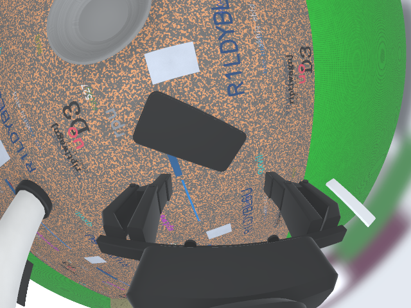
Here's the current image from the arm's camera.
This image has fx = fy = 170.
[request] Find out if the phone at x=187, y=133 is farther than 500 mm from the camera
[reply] no
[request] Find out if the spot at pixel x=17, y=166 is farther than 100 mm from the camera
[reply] yes
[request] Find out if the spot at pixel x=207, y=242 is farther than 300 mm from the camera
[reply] yes
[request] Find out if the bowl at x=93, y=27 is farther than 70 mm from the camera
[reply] yes
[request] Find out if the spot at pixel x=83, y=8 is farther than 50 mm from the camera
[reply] yes
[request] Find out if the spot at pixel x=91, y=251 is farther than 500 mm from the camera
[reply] no
